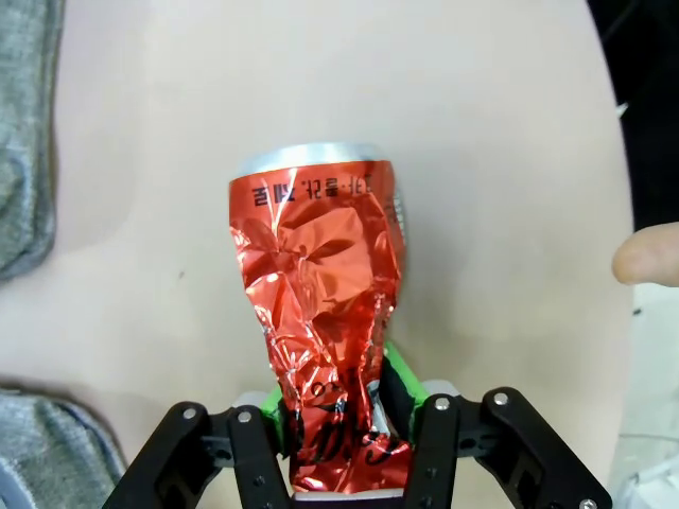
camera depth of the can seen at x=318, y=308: 10.3 centimetres
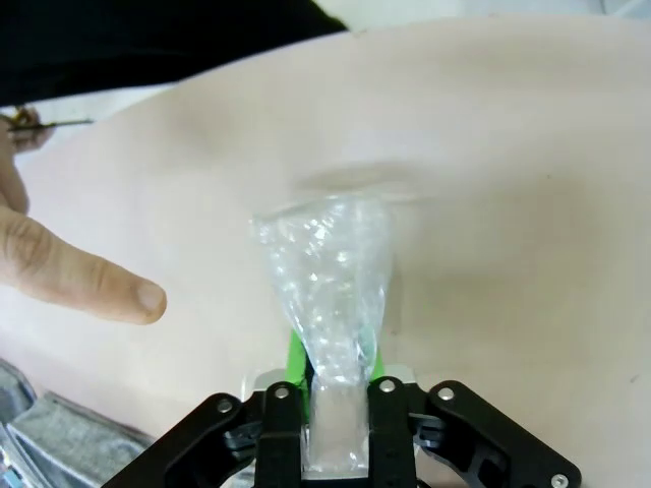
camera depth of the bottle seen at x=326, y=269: 12.9 centimetres
